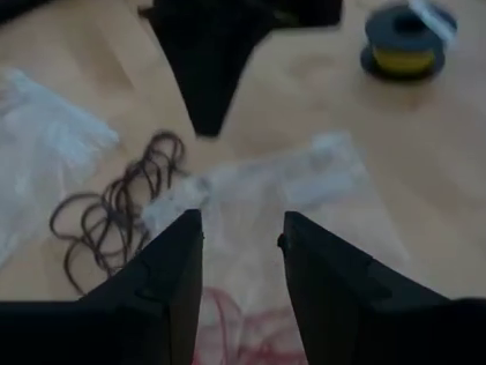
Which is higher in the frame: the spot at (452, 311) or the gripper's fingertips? The gripper's fingertips are higher in the frame.
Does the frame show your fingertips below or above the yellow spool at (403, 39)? The fingertips appear below the yellow spool at (403, 39) in the frame.
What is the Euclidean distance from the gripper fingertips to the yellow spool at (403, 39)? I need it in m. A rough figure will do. It measures 0.27 m.
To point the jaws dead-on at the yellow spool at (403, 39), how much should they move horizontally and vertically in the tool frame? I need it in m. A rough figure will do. It's 0.15 m right and 0.04 m up.
